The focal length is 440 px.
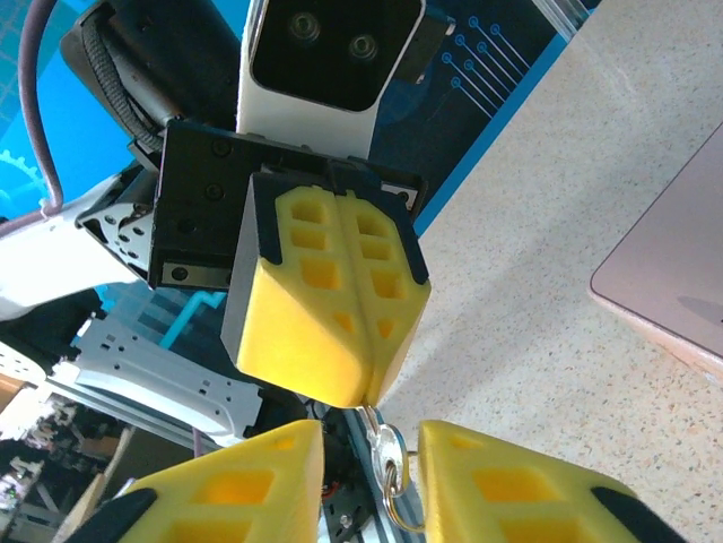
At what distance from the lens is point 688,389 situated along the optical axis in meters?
0.302

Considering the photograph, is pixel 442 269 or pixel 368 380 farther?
pixel 442 269

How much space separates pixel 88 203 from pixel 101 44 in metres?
0.127

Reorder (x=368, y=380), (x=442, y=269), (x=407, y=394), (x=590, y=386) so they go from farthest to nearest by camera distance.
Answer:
(x=442, y=269), (x=407, y=394), (x=590, y=386), (x=368, y=380)

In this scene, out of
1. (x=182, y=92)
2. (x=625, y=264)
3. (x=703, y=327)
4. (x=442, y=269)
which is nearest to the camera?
(x=182, y=92)

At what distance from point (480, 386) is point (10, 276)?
0.420 m

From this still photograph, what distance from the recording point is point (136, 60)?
0.598 ft

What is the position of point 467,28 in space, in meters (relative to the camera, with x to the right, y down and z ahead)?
(0.179, -0.424, 0.754)

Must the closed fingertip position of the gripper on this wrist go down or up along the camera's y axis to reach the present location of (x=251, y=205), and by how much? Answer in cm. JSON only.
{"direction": "up", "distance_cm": 5.4}

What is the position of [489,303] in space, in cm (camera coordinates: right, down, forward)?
(14.9, 3.2, 51.9)

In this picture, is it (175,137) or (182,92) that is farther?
(182,92)

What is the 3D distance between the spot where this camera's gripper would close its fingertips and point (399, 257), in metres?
0.055

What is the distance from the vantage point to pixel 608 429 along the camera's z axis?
33.1cm

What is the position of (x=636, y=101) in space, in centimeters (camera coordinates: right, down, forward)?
(31.7, -20.3, 50.8)

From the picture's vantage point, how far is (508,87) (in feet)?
2.641

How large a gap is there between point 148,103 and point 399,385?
0.458 metres

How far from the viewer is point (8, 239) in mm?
302

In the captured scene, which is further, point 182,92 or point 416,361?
point 416,361

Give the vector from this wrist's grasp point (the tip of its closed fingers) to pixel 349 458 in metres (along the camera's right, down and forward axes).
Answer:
(-0.018, 0.189, 0.447)

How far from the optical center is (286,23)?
0.412 ft

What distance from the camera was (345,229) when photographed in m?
0.129

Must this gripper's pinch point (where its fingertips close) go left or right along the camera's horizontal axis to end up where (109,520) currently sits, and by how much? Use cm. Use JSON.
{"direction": "left", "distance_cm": 3.5}

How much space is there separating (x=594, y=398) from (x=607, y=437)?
0.033 metres

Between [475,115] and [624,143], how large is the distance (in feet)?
1.183

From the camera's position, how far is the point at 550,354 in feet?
1.346

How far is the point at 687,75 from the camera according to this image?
0.467 meters

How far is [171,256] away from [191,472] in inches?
4.26
